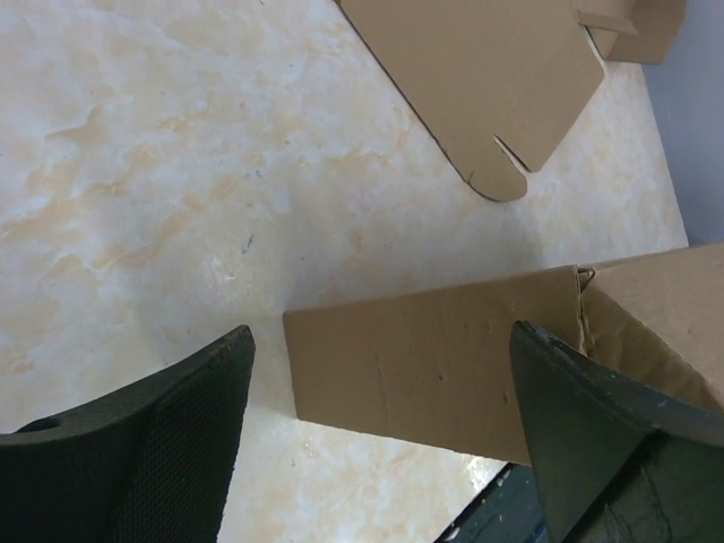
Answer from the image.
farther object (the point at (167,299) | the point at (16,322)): the point at (167,299)
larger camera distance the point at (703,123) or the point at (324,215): the point at (703,123)
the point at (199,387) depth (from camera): 10 cm
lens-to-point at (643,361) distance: 13 cm
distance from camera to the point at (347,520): 29 cm
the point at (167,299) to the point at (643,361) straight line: 21 cm
